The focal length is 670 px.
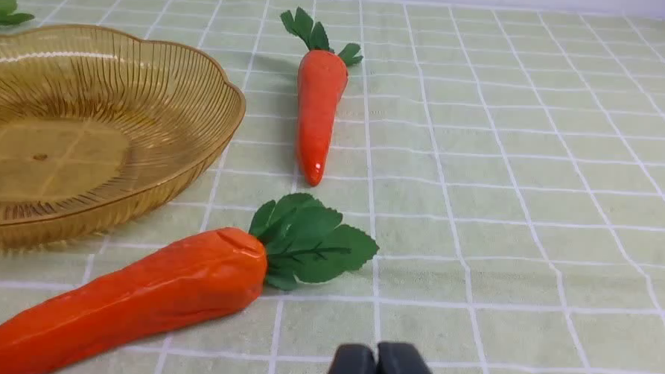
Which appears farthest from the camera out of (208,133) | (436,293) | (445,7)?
(445,7)

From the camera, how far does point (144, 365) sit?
11.93 inches

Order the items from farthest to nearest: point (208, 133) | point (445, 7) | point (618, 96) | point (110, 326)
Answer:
point (445, 7) > point (618, 96) > point (208, 133) > point (110, 326)

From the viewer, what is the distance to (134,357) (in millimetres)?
306

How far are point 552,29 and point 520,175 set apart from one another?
31.3cm

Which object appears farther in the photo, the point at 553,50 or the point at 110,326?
the point at 553,50

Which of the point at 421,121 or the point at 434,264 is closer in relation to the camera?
the point at 434,264

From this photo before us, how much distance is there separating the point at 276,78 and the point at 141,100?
0.122 meters

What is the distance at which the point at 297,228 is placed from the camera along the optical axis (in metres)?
0.341

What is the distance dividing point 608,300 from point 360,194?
6.36 inches

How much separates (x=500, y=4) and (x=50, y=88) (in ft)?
1.639

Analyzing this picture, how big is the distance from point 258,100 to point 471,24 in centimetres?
29.6

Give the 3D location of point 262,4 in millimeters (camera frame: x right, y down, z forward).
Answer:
(-73, -192, 724)

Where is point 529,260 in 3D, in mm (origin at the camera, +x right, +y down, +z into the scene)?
(115, 43, 387)

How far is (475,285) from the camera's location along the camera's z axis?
1.197 feet

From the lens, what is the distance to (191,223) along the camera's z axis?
39.4 centimetres

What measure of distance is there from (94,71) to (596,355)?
15.25 inches

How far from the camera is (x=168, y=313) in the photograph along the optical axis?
1.012 feet

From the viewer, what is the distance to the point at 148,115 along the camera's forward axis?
1.589 feet

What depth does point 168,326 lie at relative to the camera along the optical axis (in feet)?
1.026

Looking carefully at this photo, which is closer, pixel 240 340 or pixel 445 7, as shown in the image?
pixel 240 340

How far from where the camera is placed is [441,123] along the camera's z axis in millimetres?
524

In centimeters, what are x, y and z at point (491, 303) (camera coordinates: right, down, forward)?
(8.5, 6.2, 35.4)
